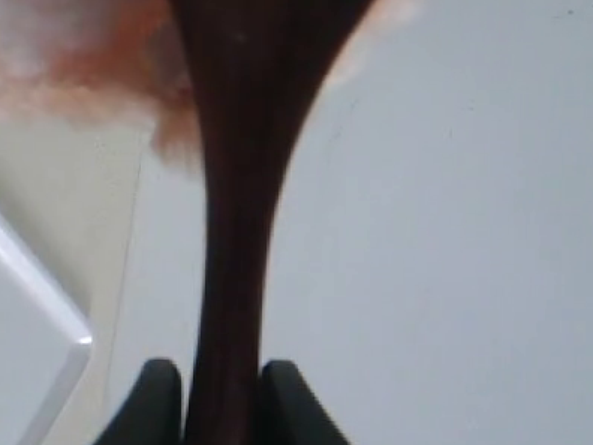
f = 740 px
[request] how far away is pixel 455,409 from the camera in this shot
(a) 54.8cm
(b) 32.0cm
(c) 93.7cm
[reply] a
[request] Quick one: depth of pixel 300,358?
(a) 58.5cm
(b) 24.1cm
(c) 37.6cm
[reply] a
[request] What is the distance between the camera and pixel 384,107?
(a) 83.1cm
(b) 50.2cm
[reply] b
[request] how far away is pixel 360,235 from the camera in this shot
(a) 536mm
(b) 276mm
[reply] a
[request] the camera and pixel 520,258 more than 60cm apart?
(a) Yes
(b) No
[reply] b
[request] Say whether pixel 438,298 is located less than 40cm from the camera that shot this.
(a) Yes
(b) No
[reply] b
